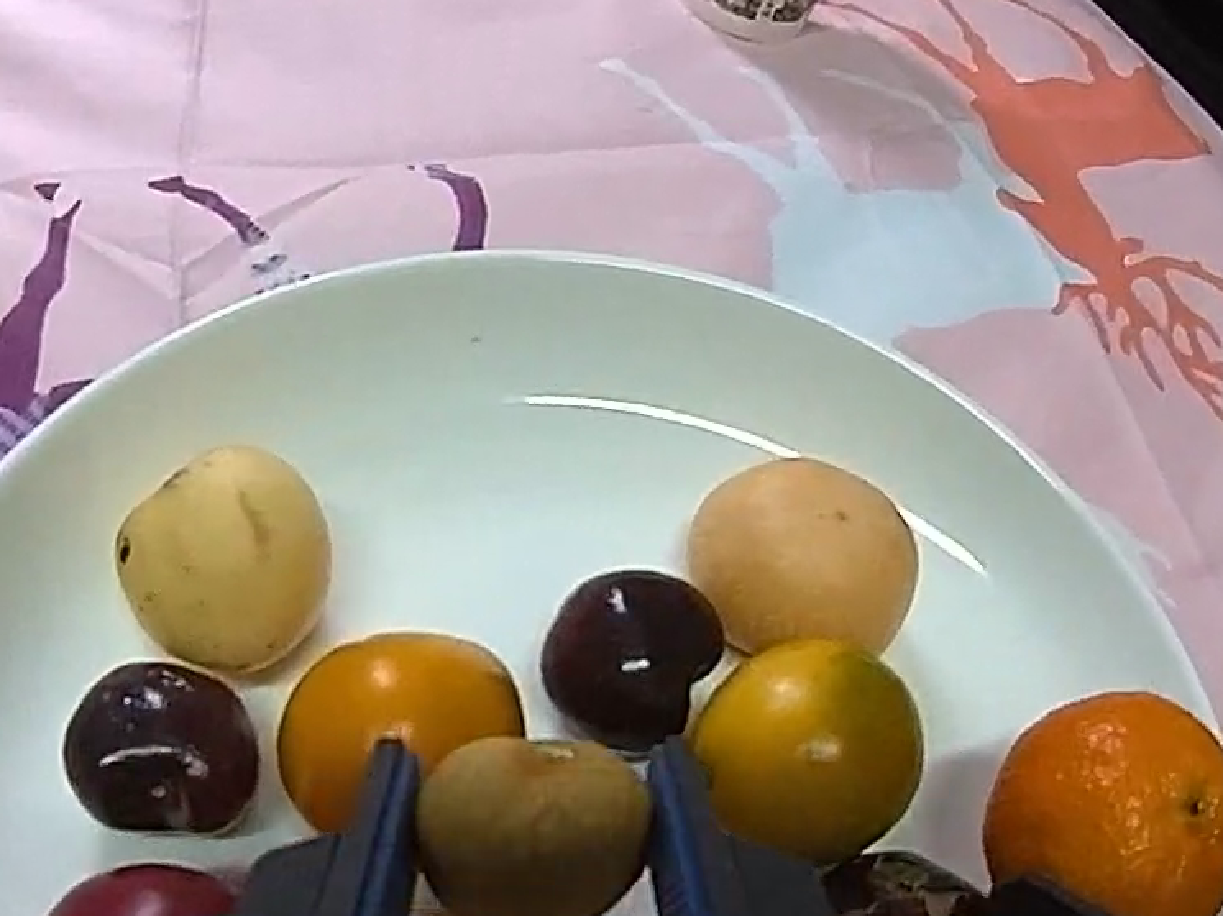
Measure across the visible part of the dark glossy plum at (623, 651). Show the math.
Real span ≈ 2.7 cm
Edges: (555, 616), (692, 687)
Span in the image = √((692 − 555)² + (687 − 616)²) = 154 px
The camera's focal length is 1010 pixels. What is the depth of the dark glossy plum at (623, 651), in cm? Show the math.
Distance = focal length × real span / span in the image = 1010 × 2.7 / 154 = 17.7 cm
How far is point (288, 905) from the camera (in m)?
0.091
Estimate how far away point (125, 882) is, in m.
0.127
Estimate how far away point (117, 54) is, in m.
0.303
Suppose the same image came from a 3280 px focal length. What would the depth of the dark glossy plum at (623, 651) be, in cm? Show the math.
Distance = focal length × real span / span in the image = 3280 × 2.7 / 154 = 57.5 cm
